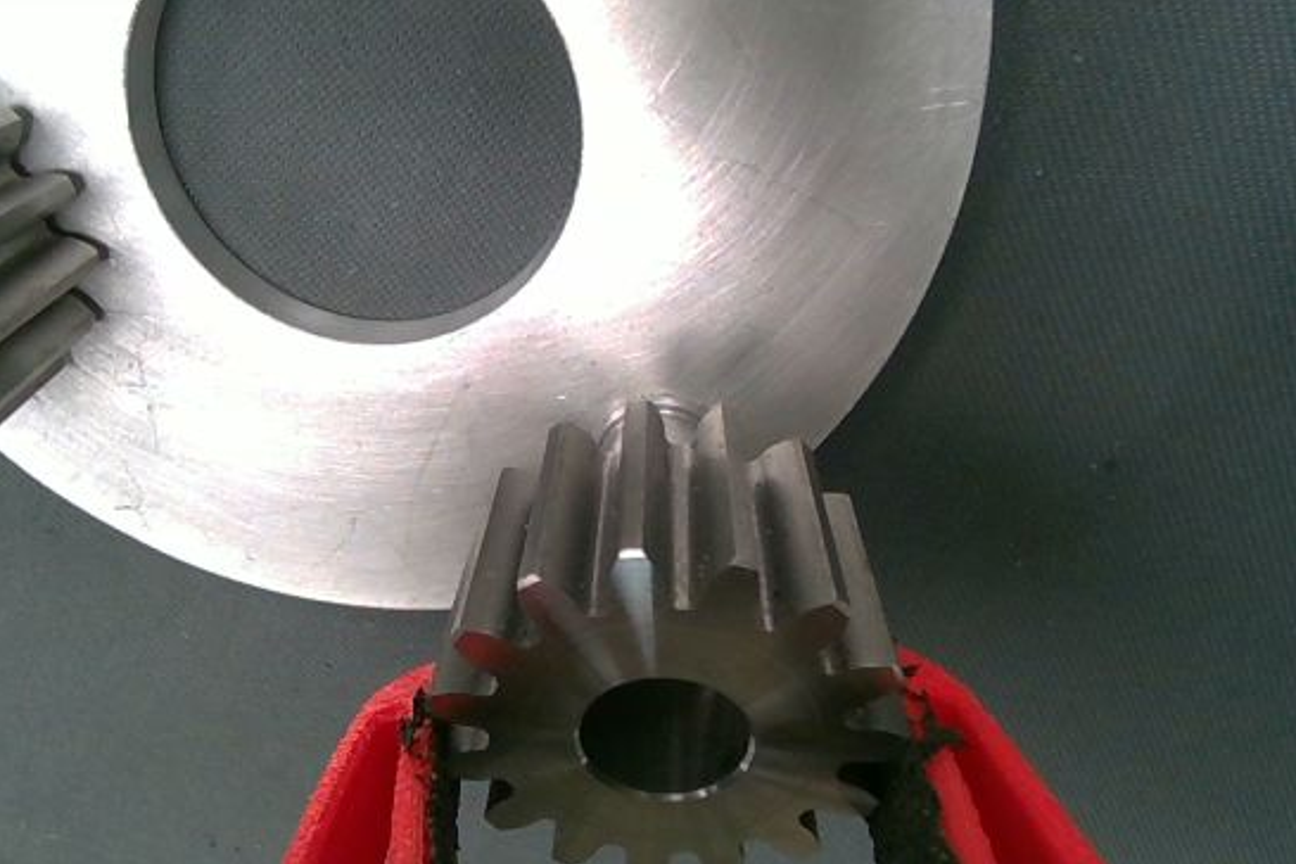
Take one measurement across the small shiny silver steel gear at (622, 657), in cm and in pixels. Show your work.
Real span ≈ 4.0 cm
Edges: (438, 715), (871, 581)
Apparent span = √((871 − 438)² + (715 − 581)²) = 453 px
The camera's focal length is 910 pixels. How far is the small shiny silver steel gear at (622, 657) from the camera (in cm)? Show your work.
Depth = focal length × real span / apparent span = 910 × 4.0 / 453 = 8.0 cm
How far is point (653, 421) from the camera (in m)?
0.091
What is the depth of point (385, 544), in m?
0.126
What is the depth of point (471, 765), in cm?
8.3
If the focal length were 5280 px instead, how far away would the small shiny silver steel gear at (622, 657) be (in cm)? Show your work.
Depth = focal length × real span / apparent span = 5280 × 4.0 / 453 = 46.6 cm
